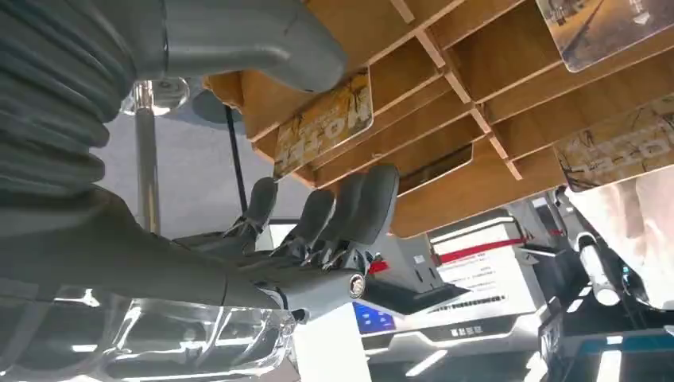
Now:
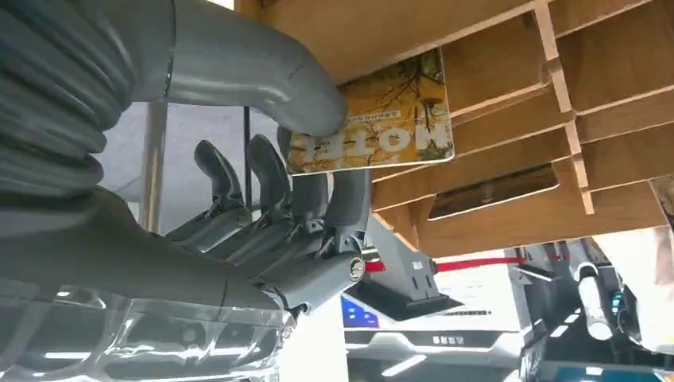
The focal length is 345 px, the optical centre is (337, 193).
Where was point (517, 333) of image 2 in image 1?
[533, 314]
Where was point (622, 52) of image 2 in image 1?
[500, 52]
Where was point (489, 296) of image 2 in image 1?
[500, 281]
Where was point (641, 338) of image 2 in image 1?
[647, 298]
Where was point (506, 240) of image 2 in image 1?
[459, 213]
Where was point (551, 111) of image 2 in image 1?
[457, 103]
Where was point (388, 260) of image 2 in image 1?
[390, 259]
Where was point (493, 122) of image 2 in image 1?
[418, 118]
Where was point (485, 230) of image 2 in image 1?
[441, 207]
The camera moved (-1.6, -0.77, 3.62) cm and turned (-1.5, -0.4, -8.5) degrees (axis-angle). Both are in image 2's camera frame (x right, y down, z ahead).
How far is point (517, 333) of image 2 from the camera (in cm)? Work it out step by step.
In image 1: (533, 314)
Lens distortion: small
With the camera's turn undone = (533, 314) rotated by (1.5, 0.4, 8.5) degrees = (515, 332)
Parallax in x = 515 - 517 = -2 px, too small to triangulate
Depth ~ 629.4 cm
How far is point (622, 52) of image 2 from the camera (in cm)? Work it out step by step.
In image 1: (500, 52)
Lens distortion: small
With the camera's turn undone = (500, 52) rotated by (1.5, 0.4, 8.5) degrees = (525, 67)
Parallax in x = 525 - 622 = -97 px
Pixels from centre = 525 - 337 = 188 px
Depth = (focal length * move right - pixels from centre * move ahead) / parallax = (345 * (-1.6) - 188 * 3.62) / (-97) = (-552 - 680.56) / (-97) = -1232.56 / (-97) = 12.7 cm
